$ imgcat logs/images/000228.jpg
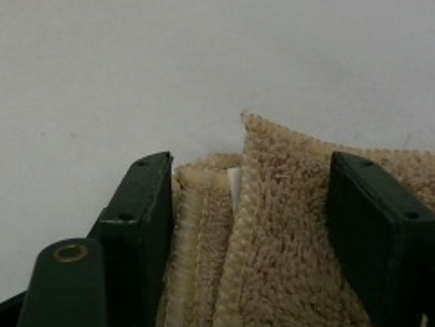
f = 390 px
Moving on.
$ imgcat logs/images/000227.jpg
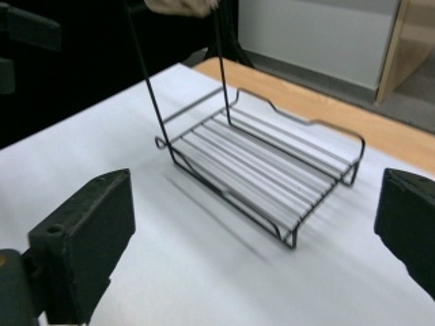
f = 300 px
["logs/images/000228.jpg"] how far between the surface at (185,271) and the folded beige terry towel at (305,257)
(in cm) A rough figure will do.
Approx. 3 cm

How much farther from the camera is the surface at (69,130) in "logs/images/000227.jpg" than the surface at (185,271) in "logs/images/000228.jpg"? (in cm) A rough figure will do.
40 cm

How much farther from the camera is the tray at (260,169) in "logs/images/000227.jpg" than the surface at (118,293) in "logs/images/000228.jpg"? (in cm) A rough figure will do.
30 cm

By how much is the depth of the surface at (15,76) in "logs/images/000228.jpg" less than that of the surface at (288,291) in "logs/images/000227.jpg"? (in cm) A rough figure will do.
13 cm

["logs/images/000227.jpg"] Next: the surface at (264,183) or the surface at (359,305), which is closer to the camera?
The surface at (359,305)

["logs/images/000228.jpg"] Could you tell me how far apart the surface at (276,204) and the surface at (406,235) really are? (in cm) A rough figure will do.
Approx. 3 cm

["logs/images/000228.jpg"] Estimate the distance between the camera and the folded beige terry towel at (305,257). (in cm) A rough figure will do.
Approx. 9 cm

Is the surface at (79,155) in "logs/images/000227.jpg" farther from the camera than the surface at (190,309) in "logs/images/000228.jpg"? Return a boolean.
True

